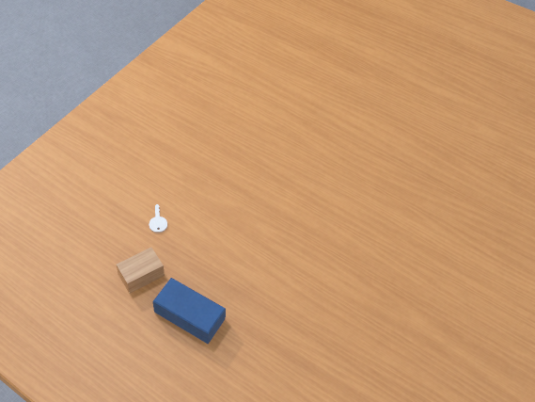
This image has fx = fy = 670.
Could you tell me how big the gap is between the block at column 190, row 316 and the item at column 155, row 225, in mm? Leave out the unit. 89
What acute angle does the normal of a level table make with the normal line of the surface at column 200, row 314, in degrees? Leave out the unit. 0
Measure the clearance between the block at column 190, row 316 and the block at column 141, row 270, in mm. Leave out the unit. 22
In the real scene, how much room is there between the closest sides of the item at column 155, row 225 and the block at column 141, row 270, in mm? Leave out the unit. 39
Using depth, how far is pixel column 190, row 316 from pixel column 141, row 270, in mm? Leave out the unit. 92
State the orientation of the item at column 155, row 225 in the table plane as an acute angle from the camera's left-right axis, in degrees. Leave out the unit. 62
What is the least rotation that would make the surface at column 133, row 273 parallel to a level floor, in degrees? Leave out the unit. 1
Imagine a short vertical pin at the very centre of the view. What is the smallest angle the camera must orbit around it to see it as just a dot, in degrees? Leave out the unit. 37
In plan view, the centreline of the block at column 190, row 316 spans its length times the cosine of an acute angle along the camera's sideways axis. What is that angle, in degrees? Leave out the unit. 29
